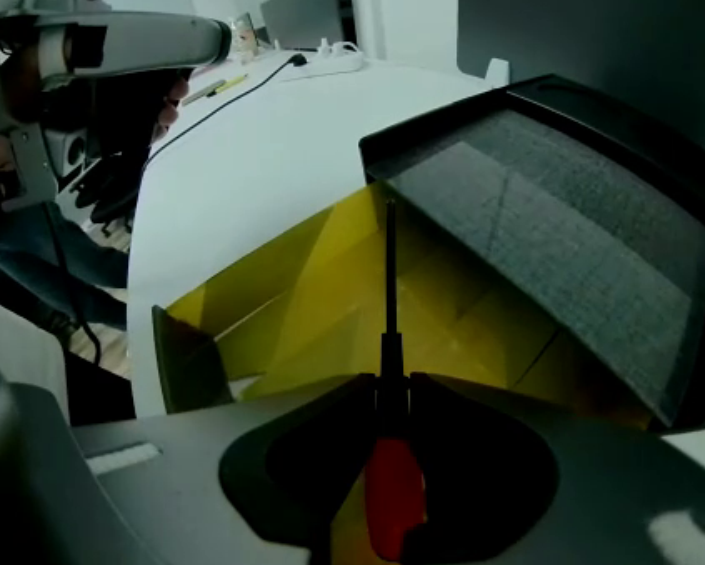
How much distance separates the camera from the open yellow drawer at (340, 305) (centimetres)? A rough figure will do.
17 cm.

Please report the distance between the lens and the black box at (574, 222). [centimetres] A rough figure will do.
10 cm.

The point at (249, 294) or the point at (462, 330): which one is farther away from the camera?
The point at (249, 294).

How far is the open yellow drawer at (340, 305) away from the point at (537, 264) (centimetres)? A rough figure will do.
12 cm.

Estimate how far from the lens the point at (504, 189) is. [centimetres] A rough figure will do.
12 cm.

From where this photo was taken, how far away is the point at (200, 380) (centimetres)? A rough figure will do.
14 cm.

Where along the depth axis is the point at (297, 304), counting from the camera (centimetres)? A rough figure will do.
17 cm.

